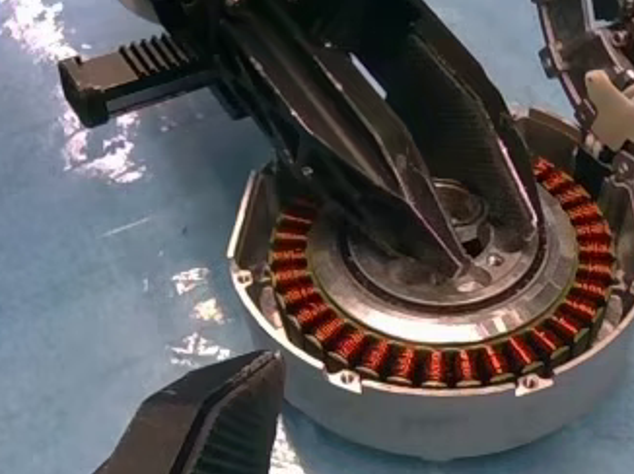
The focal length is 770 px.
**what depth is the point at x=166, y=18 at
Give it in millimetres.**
192

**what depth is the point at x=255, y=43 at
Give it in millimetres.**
168

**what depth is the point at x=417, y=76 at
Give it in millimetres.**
181

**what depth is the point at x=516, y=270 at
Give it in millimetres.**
157

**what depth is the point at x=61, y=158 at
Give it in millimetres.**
250

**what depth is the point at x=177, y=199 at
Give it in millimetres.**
233

